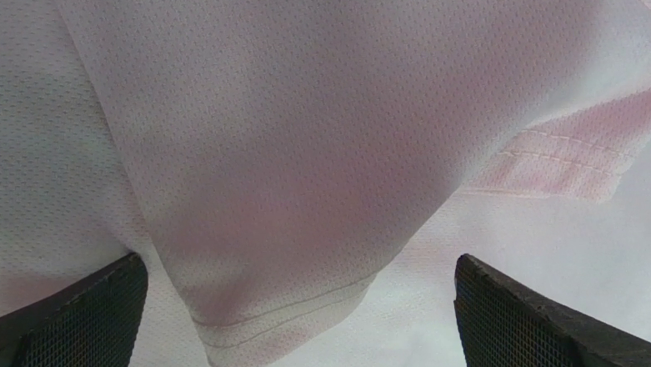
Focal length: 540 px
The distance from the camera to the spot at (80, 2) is 106 millimeters.
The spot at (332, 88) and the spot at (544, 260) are 119 millimeters apart.
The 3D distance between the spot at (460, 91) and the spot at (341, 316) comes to 73 millimeters.
